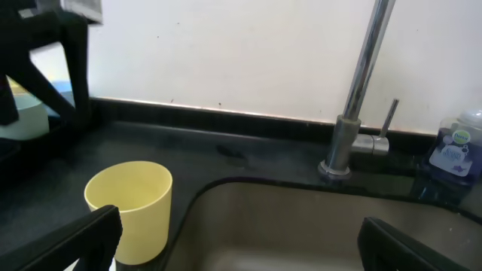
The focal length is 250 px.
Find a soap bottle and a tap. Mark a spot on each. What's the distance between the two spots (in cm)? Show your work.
Soap bottle: pixel (453, 161), depth ≈ 43.4 cm
Tap: pixel (349, 142), depth ≈ 39.7 cm
Gap in the image plane ≈ 20.6 cm
Depth gap = 43.4 − 39.7 = 3.7 cm
Distance = √(gap in the image plane² + depth gap²) = √(20.6² + 3.7²) = 20.9 cm
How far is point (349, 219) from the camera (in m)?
0.410
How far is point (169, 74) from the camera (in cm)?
49.7
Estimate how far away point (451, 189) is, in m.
0.425
